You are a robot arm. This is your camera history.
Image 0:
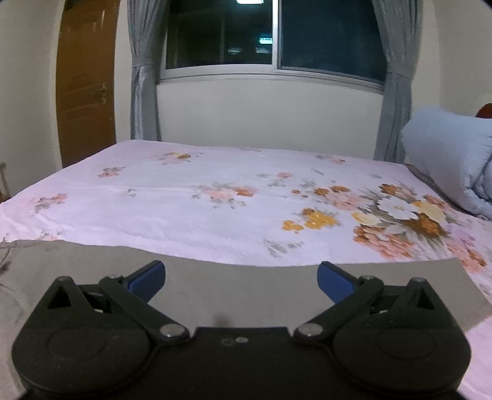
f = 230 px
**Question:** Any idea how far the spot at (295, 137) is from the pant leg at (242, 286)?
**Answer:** 132 centimeters

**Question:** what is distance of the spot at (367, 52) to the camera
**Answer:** 120 centimeters from the camera.

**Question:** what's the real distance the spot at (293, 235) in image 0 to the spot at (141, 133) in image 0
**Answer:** It's about 139 centimeters.

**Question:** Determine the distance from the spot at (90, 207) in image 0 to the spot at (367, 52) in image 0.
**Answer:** 174 centimeters

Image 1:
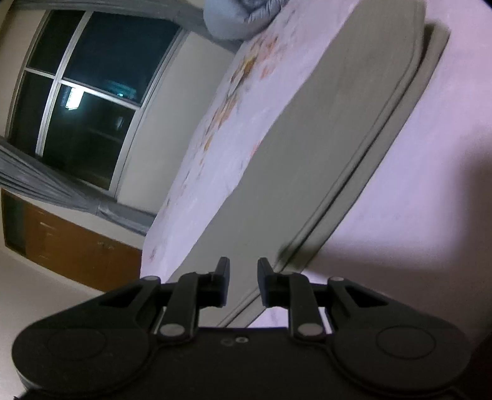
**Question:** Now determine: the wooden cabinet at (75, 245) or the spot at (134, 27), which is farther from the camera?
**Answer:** Farther: the wooden cabinet at (75, 245)

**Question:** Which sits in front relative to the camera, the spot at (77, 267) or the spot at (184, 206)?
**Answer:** The spot at (184, 206) is closest.

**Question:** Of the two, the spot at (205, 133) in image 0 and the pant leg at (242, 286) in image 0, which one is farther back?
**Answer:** It's the spot at (205, 133) in image 0.

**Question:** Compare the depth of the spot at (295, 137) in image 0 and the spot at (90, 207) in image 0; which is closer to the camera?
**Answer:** the spot at (90, 207) in image 0

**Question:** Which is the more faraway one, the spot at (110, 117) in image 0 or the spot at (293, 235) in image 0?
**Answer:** The spot at (110, 117) in image 0 lies farther out.

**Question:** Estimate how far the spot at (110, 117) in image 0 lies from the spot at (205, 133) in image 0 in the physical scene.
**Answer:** About 83 centimeters, straight-line.

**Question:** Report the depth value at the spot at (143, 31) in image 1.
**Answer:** 136 centimeters or so.

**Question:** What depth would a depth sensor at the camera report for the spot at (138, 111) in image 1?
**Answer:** Close to 163 centimeters.

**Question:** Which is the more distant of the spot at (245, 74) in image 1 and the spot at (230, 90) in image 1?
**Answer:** The farther one is the spot at (230, 90) in image 1.

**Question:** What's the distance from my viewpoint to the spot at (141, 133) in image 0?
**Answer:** Estimated at 141 centimeters.

